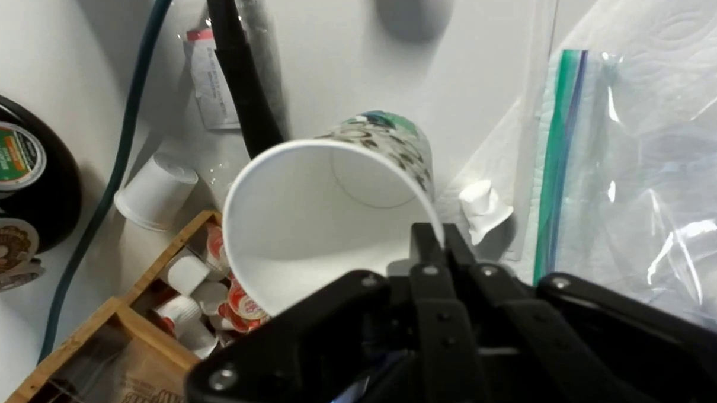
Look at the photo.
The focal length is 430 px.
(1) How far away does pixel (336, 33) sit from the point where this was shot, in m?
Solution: 0.299 m or so.
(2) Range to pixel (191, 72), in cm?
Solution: The depth is 31.8 cm.
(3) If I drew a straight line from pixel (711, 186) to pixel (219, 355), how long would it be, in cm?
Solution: Best guess: 34.4 cm.
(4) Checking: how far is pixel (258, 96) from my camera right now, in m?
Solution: That's 0.293 m.
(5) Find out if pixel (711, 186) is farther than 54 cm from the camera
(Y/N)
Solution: N
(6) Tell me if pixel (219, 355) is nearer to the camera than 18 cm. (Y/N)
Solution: Y
